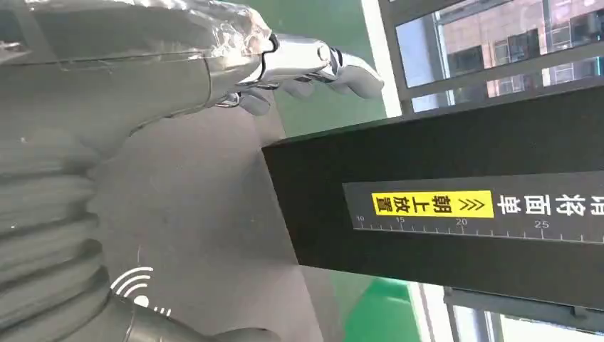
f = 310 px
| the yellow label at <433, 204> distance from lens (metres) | 0.220 |
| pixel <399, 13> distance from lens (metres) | 2.135 |
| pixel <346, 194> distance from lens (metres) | 0.265 |
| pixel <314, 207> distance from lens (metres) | 0.293 |
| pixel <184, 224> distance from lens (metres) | 0.242 |
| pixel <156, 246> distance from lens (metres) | 0.223 |
